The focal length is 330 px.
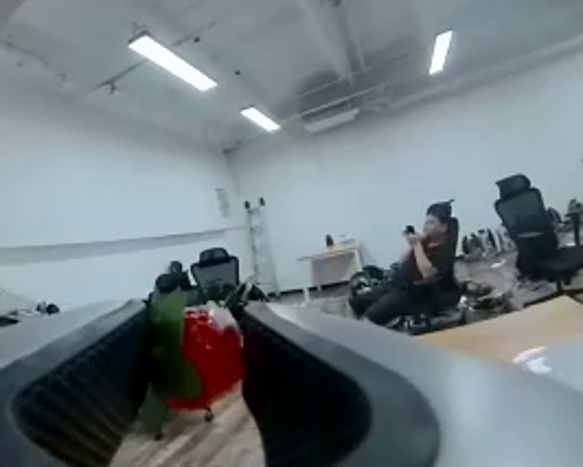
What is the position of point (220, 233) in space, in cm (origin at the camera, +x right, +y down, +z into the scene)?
(-123.9, 2.5, 582.5)

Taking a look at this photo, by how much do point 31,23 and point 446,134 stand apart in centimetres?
589.1

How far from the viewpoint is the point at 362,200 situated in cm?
577.5

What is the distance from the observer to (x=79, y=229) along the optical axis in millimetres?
2962

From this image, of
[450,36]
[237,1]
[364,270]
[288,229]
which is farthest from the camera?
[288,229]

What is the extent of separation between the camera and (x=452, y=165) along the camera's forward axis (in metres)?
5.341

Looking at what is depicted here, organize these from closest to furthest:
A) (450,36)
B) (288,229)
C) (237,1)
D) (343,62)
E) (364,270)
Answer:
(237,1) → (450,36) → (343,62) → (364,270) → (288,229)

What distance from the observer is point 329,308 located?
4.970 m

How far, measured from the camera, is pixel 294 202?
20.066ft

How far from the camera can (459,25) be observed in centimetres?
470.9

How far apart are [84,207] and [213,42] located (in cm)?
236.2

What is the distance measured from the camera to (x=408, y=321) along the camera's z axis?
3365 mm

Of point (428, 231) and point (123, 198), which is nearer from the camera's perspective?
point (428, 231)

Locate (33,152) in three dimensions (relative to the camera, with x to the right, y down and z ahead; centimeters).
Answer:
(-242.1, -65.9, 243.9)

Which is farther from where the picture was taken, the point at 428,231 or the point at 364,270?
the point at 364,270

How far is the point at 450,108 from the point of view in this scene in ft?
17.013

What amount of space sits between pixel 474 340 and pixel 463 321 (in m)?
2.275

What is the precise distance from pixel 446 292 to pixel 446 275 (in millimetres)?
138

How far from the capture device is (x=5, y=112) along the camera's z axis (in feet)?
6.936

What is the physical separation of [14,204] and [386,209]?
17.321 ft

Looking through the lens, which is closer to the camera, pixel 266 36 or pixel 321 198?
pixel 266 36

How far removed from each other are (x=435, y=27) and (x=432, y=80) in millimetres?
851

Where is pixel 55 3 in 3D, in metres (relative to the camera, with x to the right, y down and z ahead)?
(-1.844, -1.793, 1.741)
